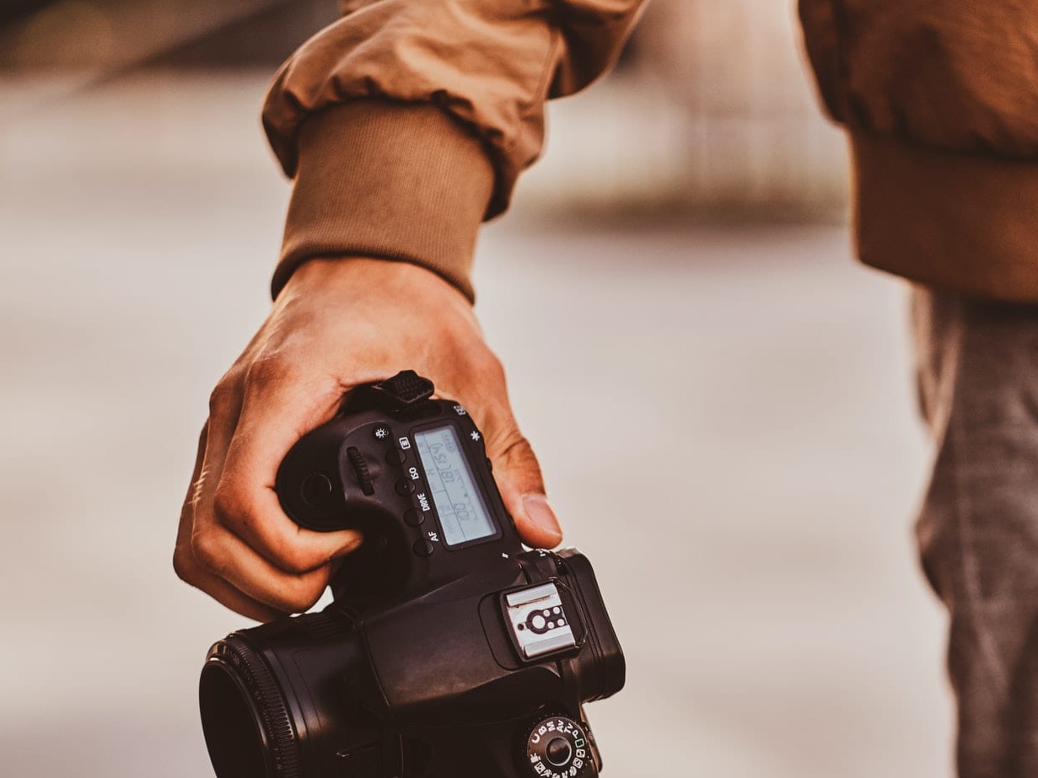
Prompt: What's the z-distance of the lens focus ring from the camera in inches? Tell me briefly.
Response: About 31.0 in.

Prompt: How far from the camera would you say the camera at column 415, row 650 is in inches? Tell me briefly.
Response: Depth: 31.0 in.

Prompt: How far does the ribbed cuff lie from the point of view of this shot in inches? Tell me briefly.
Response: It's roughly 33.1 in from the lens.

